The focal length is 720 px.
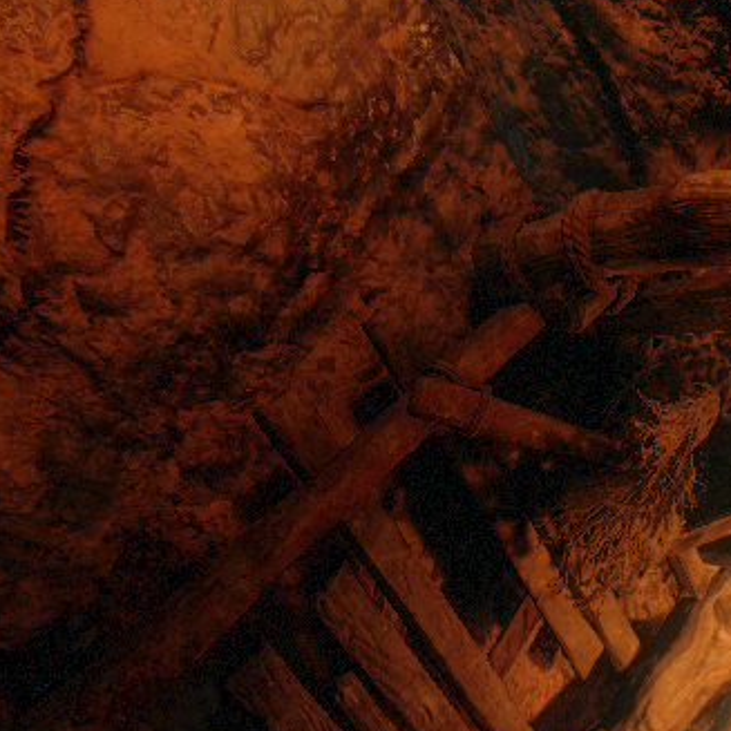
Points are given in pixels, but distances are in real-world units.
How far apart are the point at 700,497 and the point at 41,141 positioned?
431 cm

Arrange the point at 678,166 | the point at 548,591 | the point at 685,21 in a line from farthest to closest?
the point at 548,591, the point at 678,166, the point at 685,21

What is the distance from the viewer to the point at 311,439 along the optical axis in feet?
11.2

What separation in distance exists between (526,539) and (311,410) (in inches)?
61.8

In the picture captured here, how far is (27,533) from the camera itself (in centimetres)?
324

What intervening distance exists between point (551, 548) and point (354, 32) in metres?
3.22

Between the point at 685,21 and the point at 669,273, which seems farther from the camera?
the point at 669,273

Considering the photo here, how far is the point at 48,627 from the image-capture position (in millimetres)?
3342

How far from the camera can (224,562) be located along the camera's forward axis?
311 cm

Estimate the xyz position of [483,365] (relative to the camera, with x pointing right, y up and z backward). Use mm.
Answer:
(638, -4, -3700)

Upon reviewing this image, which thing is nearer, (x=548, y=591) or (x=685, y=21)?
(x=685, y=21)

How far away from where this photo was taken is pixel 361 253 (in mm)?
4100

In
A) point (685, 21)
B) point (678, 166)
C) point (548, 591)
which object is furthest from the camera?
point (548, 591)

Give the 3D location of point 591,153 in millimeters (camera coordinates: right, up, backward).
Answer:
(1336, 1241, -4075)

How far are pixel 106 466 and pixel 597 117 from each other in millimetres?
3086

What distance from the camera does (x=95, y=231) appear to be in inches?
132

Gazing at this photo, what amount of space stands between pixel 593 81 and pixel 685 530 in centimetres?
277

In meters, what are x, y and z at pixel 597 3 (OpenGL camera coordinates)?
(1.17, 1.80, -3.50)

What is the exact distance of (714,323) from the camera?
361cm

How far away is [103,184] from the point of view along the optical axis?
337 cm

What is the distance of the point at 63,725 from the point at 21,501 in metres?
0.94

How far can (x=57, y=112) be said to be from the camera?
3.29 m

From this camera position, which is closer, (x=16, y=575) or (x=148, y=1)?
(x=16, y=575)
